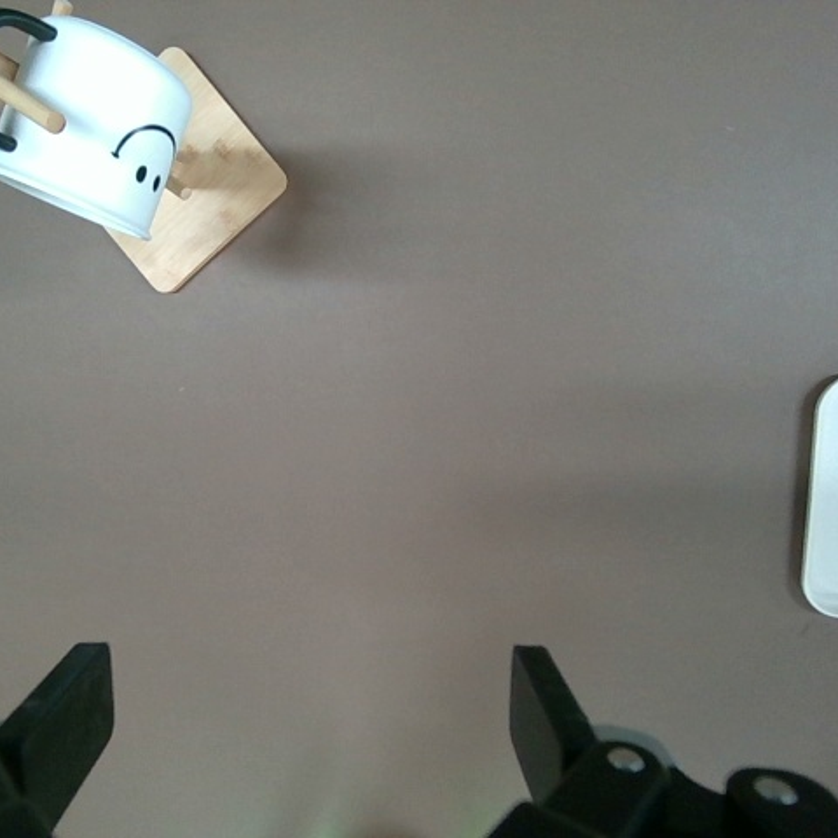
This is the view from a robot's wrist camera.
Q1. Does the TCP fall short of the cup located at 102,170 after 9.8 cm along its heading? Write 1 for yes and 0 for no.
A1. 1

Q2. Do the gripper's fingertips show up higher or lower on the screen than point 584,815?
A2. Higher.

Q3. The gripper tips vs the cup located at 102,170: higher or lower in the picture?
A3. Lower.

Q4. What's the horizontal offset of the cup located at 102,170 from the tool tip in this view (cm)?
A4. 11.9 cm left.

